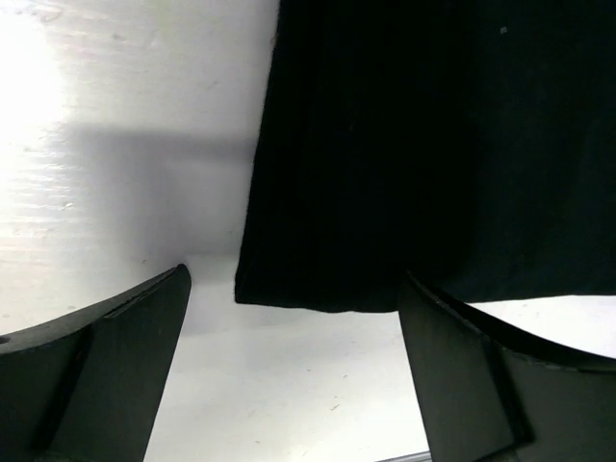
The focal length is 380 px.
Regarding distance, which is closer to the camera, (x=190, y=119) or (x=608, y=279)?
(x=190, y=119)

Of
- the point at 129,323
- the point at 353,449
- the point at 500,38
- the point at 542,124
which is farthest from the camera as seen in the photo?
the point at 353,449

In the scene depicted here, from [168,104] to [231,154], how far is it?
0.96 inches

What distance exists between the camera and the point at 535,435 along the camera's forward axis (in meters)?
0.061

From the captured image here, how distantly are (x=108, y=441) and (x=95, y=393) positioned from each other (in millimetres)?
15

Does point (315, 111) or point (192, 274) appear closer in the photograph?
point (315, 111)

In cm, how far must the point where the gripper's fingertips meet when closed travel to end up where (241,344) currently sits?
6.0

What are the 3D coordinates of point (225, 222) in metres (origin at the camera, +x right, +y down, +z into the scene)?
(-0.030, -0.004, 0.141)

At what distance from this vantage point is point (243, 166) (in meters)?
0.129

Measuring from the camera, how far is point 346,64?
114 millimetres

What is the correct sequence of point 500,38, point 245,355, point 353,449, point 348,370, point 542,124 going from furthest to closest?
1. point 353,449
2. point 348,370
3. point 245,355
4. point 542,124
5. point 500,38

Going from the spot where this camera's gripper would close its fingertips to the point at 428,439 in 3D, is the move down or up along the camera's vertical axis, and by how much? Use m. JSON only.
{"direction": "down", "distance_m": 0.043}

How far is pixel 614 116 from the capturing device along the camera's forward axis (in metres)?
0.149

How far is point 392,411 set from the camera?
285 millimetres

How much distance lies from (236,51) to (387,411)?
269mm

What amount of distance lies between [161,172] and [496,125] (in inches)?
4.77

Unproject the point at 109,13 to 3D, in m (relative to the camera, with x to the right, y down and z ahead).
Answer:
(-0.050, -0.055, 0.094)

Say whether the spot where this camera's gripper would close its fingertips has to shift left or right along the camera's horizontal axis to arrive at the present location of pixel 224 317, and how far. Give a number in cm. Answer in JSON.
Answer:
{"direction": "left", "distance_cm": 3.1}

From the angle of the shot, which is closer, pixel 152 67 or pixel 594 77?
pixel 152 67

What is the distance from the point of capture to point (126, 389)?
99mm

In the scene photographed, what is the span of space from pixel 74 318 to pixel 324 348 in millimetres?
142

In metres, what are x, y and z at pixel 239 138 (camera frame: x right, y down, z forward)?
(-0.022, -0.031, 0.122)

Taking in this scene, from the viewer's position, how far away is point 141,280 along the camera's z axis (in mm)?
147

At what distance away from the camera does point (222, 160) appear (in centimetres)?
12.6

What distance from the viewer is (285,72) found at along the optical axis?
0.368 ft

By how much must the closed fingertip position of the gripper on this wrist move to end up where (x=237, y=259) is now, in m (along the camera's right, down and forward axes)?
(-0.022, -0.007, 0.004)

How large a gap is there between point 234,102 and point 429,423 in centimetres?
11.2
